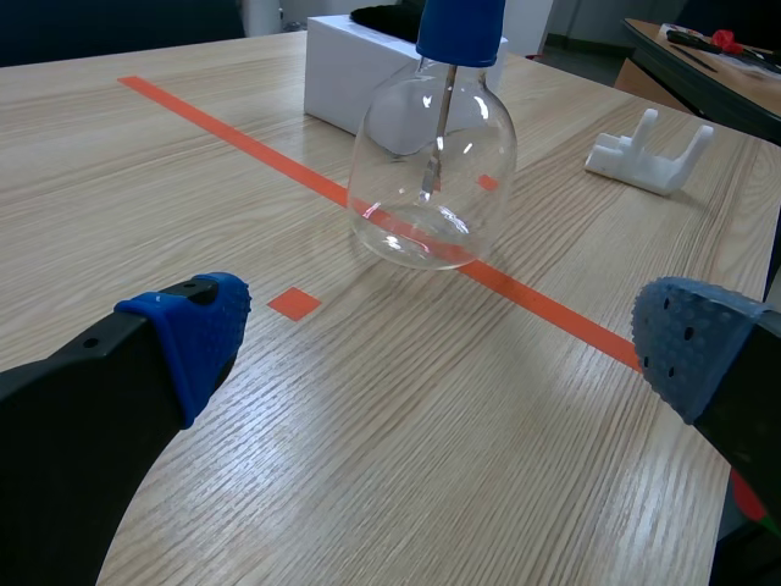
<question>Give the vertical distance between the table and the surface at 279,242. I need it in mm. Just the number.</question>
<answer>0</answer>
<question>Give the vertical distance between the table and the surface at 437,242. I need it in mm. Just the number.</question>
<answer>32</answer>
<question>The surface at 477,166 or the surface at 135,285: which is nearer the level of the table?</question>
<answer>surface at 135,285</answer>
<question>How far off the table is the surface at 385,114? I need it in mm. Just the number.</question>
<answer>85</answer>
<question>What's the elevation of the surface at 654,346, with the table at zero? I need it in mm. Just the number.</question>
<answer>107</answer>
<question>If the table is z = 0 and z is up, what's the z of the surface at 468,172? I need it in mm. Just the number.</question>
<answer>69</answer>
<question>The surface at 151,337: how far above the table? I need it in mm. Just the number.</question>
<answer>109</answer>
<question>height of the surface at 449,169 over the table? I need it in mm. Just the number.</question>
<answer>70</answer>
